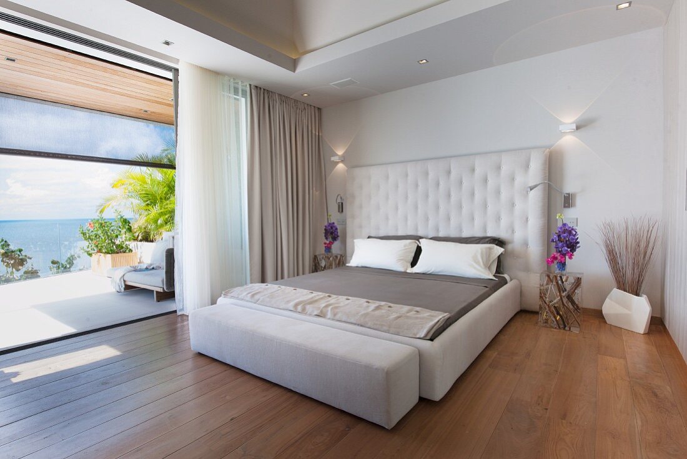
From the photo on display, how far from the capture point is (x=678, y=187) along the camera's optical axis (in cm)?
237

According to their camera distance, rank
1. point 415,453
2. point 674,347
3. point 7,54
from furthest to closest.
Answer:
point 7,54, point 674,347, point 415,453

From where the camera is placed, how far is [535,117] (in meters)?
3.44

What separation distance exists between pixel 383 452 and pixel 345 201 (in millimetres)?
3679

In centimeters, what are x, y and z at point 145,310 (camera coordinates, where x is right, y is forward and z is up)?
(-225, 399, -92)

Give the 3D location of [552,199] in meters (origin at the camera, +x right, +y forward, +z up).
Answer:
(2.02, 3.39, 0.29)

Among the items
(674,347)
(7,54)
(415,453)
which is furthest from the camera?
(7,54)

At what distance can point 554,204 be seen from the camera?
3.38m

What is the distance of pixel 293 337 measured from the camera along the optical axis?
6.62 ft

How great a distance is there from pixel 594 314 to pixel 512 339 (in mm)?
1116

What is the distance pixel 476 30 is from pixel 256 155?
8.29 feet

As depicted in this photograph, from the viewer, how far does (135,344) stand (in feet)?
9.30

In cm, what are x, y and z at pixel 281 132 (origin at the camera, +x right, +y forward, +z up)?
(-77, 439, 122)

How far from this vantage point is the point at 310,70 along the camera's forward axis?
364 centimetres

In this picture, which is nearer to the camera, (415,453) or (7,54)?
(415,453)

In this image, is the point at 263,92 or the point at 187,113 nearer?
the point at 187,113

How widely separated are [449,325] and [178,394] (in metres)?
1.63

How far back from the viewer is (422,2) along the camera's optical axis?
2.87m

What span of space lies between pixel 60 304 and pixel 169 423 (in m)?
3.59

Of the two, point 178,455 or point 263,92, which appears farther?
point 263,92

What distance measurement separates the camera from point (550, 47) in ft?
10.4

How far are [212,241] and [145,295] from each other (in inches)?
71.9

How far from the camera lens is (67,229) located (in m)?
5.98
